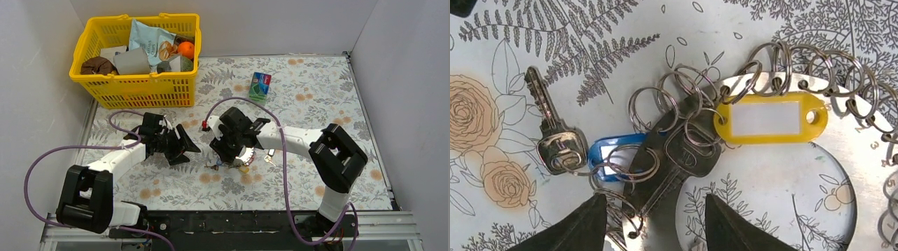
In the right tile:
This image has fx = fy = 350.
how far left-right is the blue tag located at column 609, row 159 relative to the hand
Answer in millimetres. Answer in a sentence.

Measured sideways from the fingers, the position of the blue tag located at column 609, row 159 is 22 mm to the left.

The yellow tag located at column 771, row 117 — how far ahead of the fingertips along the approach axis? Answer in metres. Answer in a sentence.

Along the tool axis, the yellow tag located at column 771, row 117 sits beyond the tool tip by 0.030 m.

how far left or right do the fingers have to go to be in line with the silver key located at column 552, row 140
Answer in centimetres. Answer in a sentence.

The sideways correction needed to align the end effector with the silver key located at column 552, row 140 is 5.0 cm to the left.

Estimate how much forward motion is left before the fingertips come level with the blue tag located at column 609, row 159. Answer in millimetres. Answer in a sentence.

The axial distance from the jaws to the blue tag located at column 609, row 159 is 28 mm.

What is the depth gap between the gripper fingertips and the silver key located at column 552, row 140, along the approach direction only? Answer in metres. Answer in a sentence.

The fingertips would come level with the silver key located at column 552, row 140 after a forward move of 0.034 m.

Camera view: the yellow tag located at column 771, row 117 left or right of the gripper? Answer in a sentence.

Horizontally, the yellow tag located at column 771, row 117 is offset from the gripper to the right.

